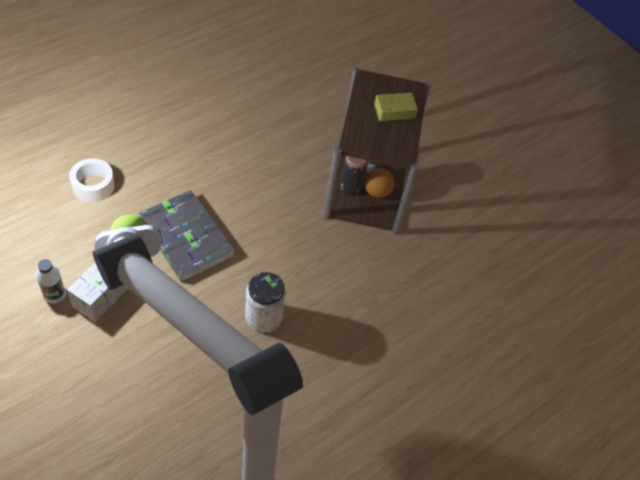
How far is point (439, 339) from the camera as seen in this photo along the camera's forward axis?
1.91 m

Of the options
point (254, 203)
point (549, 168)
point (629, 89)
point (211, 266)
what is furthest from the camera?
point (629, 89)

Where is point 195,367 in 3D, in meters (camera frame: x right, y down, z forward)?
(-0.280, 0.287, 1.805)

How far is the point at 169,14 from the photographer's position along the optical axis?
2.46 m

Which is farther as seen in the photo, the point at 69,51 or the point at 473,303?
the point at 69,51

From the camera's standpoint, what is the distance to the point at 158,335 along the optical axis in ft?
6.04

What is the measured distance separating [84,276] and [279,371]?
34.19 inches

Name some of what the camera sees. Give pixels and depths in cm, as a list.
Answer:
- jar (353,175): 203.7 cm
- book (188,235): 196.9 cm

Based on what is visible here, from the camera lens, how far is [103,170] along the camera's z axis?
6.747ft

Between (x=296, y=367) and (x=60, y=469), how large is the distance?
791 millimetres

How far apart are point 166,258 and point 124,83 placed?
0.62 metres

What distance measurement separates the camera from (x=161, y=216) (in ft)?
6.54

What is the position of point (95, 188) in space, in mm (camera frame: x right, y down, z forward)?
(-560, -128, 2001)

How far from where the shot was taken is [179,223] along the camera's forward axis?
198.7 cm

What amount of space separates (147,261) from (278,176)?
854mm

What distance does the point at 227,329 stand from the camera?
117.8cm

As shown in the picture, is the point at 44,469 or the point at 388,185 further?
the point at 388,185

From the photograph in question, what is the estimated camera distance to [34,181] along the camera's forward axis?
6.737 feet
